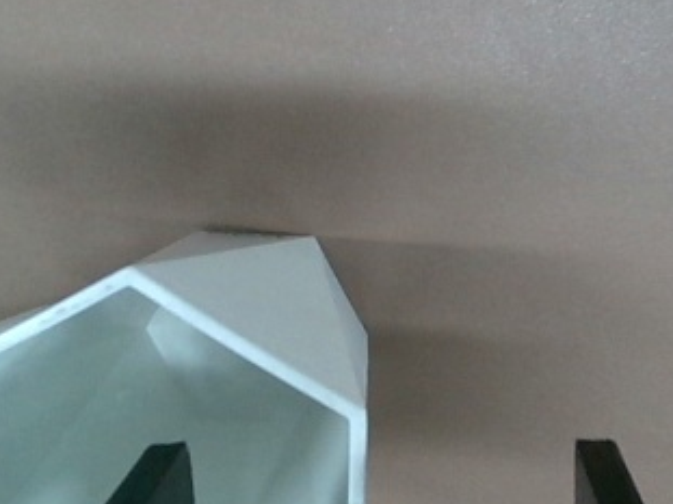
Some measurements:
How far off is the surface at (46,122) from whoever took this picture?
Answer: 23.3 centimetres.
Measure how far the surface at (200,254) and the surface at (474,226) are from each other.
Answer: 7.8 centimetres.
How far into the scene is the surface at (474,226), counting from the camera?
Answer: 22.6 centimetres.
How far back from the lens is the surface at (200,254)?
Answer: 18.5 centimetres.
What's the depth to the surface at (630,202)?
Answer: 21.9 centimetres.
Give me the depth of the surface at (643,327).
Answer: 22.7 centimetres.
Quick check: how far is the surface at (187,390) from the surface at (583,500)?
Answer: 12.4 centimetres.
Tell me the depth offset from the surface at (583,500) to the surface at (187,390).
Answer: 9.3 centimetres.
